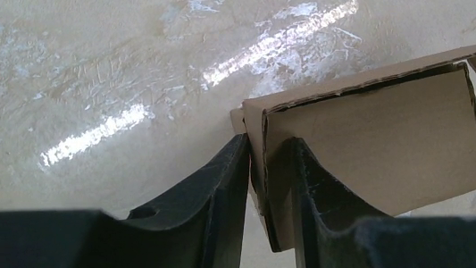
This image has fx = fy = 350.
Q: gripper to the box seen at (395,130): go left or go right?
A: Going by the photo, right.
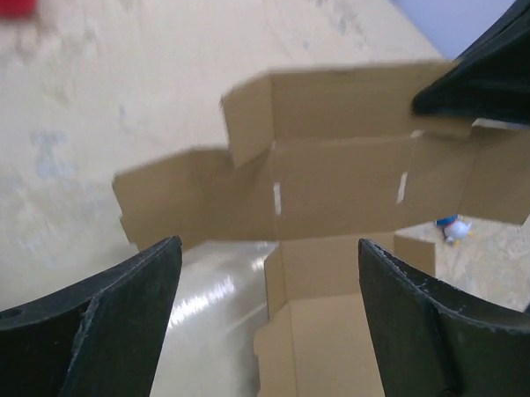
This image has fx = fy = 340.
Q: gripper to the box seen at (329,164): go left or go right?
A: Going by the photo, right.
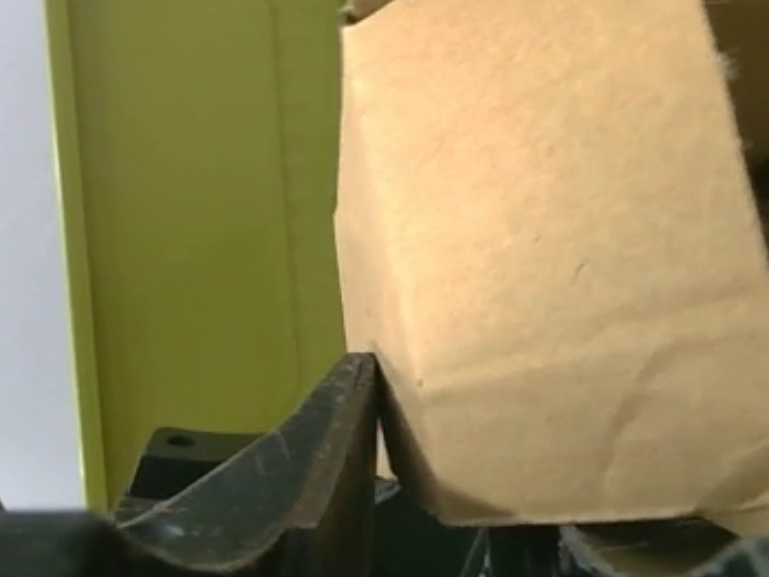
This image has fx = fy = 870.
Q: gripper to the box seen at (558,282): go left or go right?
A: Going by the photo, right.
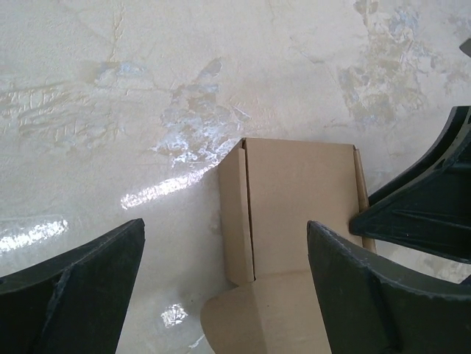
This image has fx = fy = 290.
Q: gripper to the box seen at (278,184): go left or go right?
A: Going by the photo, right.
